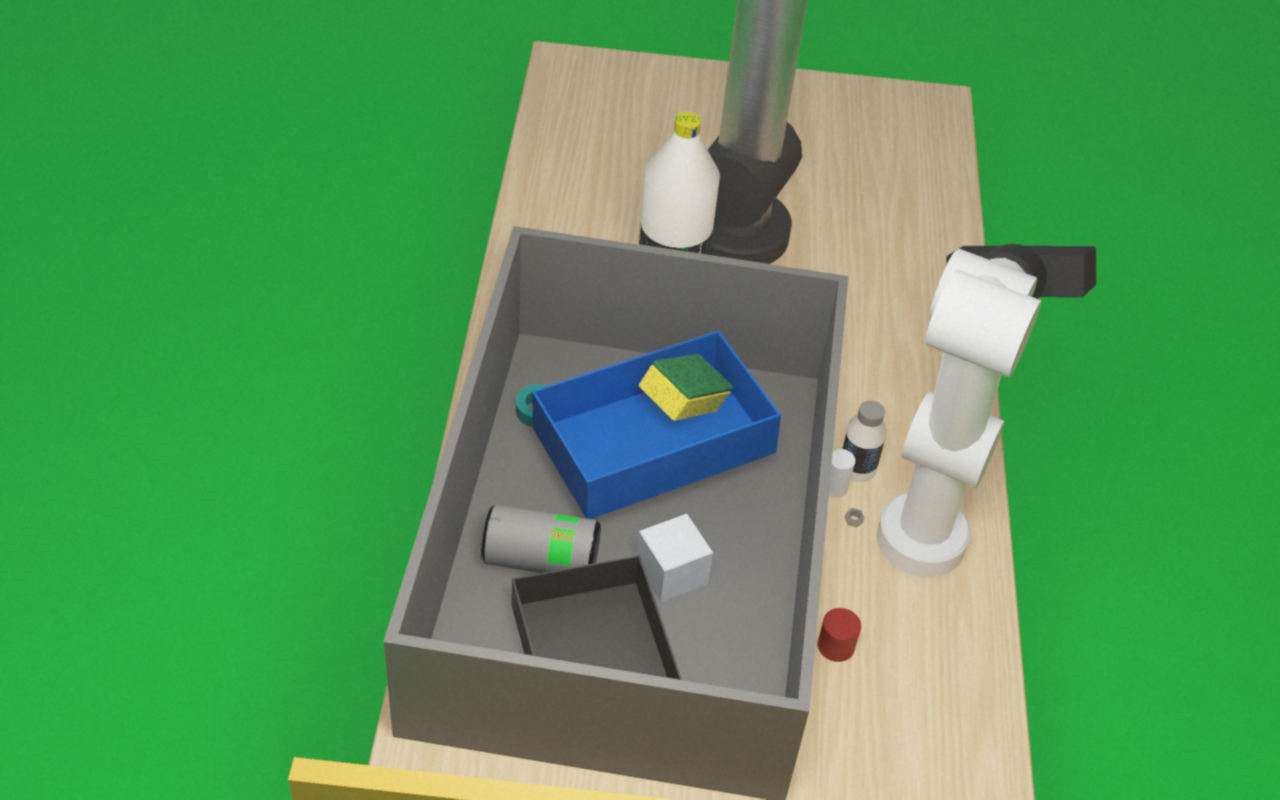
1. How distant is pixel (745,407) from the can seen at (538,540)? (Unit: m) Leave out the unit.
0.31
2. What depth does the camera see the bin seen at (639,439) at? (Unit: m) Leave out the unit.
1.85
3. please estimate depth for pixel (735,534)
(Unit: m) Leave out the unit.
1.82
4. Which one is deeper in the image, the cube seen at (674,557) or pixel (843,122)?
pixel (843,122)
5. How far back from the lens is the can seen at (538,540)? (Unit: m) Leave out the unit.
1.72
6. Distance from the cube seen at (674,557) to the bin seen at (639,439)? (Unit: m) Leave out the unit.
0.18
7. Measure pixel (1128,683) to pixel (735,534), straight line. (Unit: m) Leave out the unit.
1.12
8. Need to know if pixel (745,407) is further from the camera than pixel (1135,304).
no
